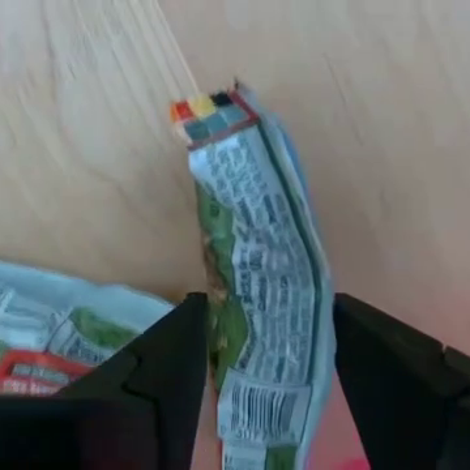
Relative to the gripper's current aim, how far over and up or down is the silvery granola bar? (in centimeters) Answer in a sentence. For a straight-on approach to the silvery granola bar, shift the end effector 0.3 cm to the left and 1.4 cm up.
